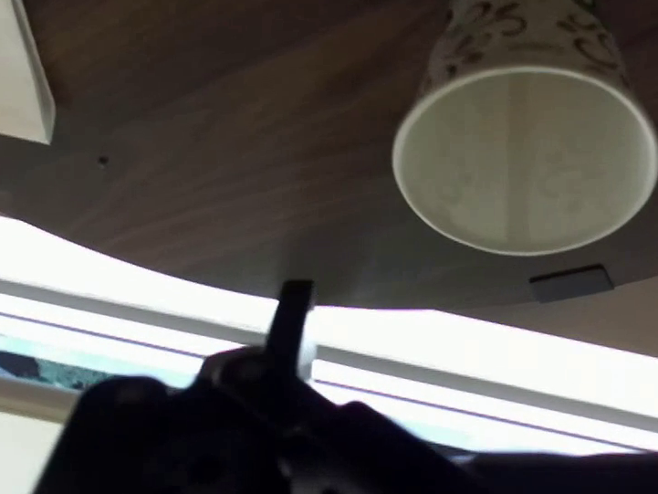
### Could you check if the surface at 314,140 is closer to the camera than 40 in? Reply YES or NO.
YES

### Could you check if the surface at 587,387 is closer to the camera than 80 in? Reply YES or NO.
YES

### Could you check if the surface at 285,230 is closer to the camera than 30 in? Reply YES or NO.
YES

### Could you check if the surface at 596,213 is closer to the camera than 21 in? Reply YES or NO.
YES

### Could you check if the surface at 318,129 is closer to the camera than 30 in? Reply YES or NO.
YES

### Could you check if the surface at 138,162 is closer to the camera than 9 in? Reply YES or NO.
NO

